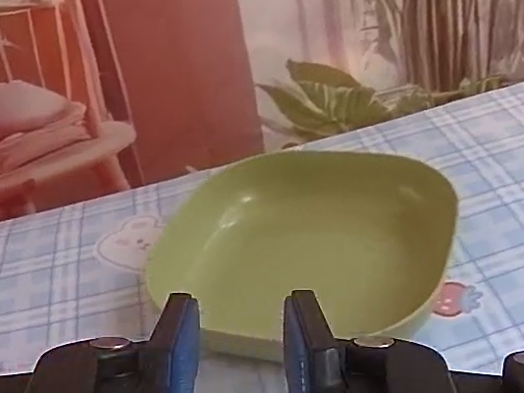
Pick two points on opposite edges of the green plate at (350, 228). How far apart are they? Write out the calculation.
Physical size ≈ 14.7 cm
Edge pixels: (152, 252), (448, 259)
Size in the image = √((448 − 152)² + (259 − 252)²) = 296 px
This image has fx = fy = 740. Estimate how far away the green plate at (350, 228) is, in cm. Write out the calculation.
Depth = focal length × physical size ÷ size in the image = 740 × 14.7 ÷ 296 = 36.8 cm
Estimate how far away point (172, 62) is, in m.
0.630
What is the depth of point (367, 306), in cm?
34.9
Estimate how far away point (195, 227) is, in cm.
39.5
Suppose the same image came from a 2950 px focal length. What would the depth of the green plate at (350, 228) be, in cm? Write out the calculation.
Depth = focal length × physical size ÷ size in the image = 2950 × 14.7 ÷ 296 = 146.5 cm
